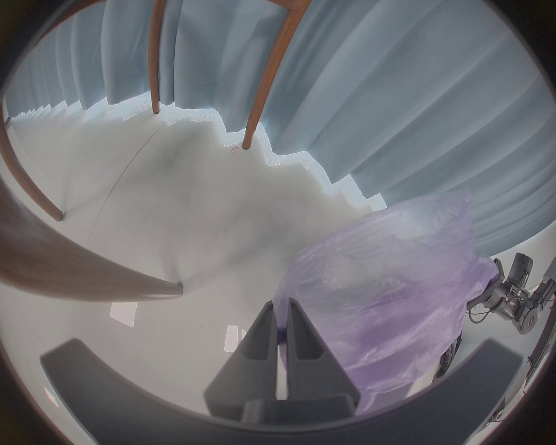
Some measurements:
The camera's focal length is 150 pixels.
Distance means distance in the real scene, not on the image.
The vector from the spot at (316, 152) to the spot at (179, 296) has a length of 523 millimetres.
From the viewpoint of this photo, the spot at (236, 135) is 437 millimetres away.
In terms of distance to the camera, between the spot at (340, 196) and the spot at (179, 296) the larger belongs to the spot at (340, 196).
